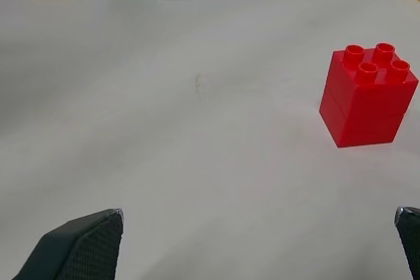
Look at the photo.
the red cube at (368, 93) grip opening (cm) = 3.9
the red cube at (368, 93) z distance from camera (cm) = 16.9
